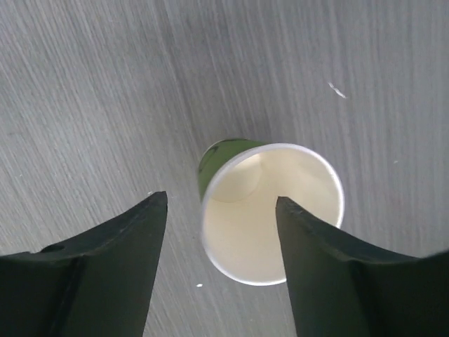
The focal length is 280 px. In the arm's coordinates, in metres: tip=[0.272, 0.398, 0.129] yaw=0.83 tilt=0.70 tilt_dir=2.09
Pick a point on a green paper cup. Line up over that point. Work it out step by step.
Green paper cup: pixel (243, 173)
Going straight down, the gripper lands at: (197, 170)
Error right in the picture ~ 0.048 m
Error up in the picture ~ -0.011 m
Picture right, in the arm's axes = (cos(yaw), sin(yaw)) = (cos(0.83), sin(0.83)) = (0.675, 0.738)
Picture up, in the arm's axes = (-sin(yaw), cos(yaw)) = (-0.738, 0.675)
Move = error right * picture right + error up * picture up = 0.048 * (0.675, 0.738) + (-0.011) * (-0.738, 0.675) = (0.041, 0.028) m
Target = tip + move = (0.272, 0.398) + (0.041, 0.028) = (0.313, 0.426) m
Distance to move = sqrt(0.041**2 + 0.028**2) = 0.050 m
Lined up before the move (within 0.02 m)? 0.050 >= 0.02, so no
